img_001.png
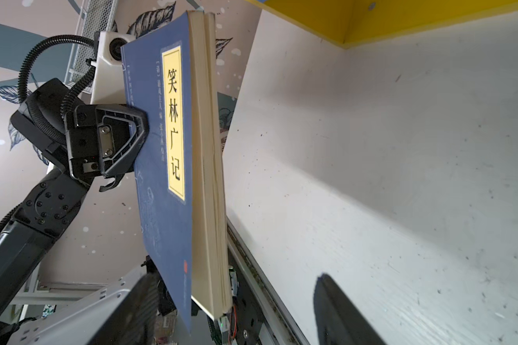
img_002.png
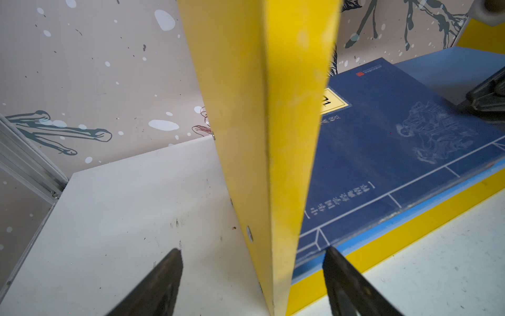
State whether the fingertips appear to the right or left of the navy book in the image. Left
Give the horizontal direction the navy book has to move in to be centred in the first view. Right
